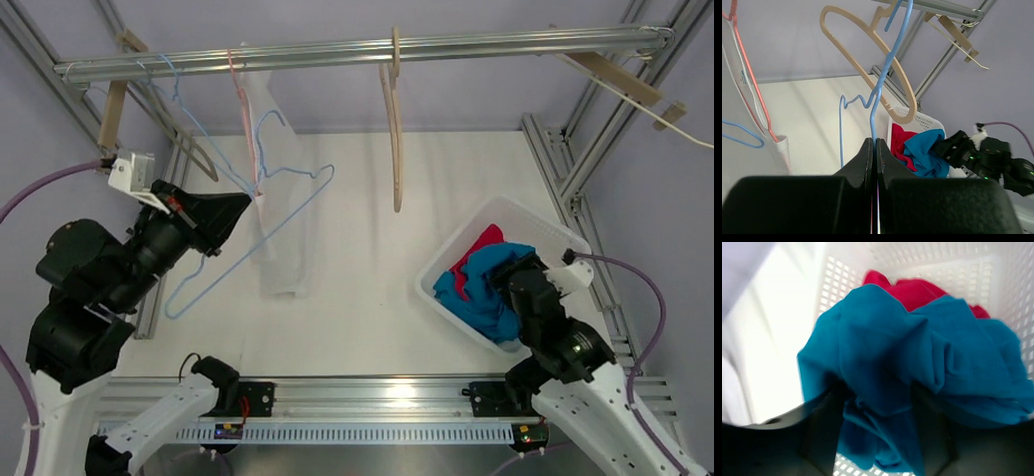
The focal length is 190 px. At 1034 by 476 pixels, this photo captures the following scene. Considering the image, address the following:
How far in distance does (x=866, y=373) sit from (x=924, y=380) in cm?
3.9

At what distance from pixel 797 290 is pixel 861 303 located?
0.421m

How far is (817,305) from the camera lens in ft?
0.893

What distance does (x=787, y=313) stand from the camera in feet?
1.565

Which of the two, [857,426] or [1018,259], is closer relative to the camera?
[857,426]

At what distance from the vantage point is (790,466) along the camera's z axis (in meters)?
0.067

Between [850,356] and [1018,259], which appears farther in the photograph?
[1018,259]

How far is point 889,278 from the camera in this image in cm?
32.0

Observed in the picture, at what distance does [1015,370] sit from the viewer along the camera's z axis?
0.447 feet

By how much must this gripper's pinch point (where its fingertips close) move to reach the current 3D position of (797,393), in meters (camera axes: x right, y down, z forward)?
(-0.179, 0.052, 0.269)

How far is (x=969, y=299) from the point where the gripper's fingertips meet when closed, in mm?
205

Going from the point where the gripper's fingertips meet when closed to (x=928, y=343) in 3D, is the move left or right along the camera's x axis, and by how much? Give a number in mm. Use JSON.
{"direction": "right", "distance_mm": 33}

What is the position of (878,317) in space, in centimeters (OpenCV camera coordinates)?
(-0.1, -2.8, 12.1)

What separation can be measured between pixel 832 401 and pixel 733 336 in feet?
2.195

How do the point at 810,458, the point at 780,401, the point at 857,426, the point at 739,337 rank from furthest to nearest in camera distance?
1. the point at 739,337
2. the point at 780,401
3. the point at 857,426
4. the point at 810,458

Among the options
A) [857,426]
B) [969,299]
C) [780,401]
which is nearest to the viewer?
[857,426]

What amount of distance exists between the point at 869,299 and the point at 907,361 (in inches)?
1.89

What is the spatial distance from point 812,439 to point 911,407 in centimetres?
7.5

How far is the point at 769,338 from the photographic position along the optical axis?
0.504m

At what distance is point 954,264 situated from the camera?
0.280m

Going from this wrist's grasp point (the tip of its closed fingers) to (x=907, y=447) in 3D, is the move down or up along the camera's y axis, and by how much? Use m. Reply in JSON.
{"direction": "down", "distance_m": 0.040}

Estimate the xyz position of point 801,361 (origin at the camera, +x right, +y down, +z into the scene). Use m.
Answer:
(-0.054, 0.000, 0.131)

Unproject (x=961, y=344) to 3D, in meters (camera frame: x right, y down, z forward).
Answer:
(0.057, -0.011, 0.132)

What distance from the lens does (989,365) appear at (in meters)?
0.129

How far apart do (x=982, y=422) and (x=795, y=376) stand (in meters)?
0.425

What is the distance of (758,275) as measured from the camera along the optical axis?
0.584 m
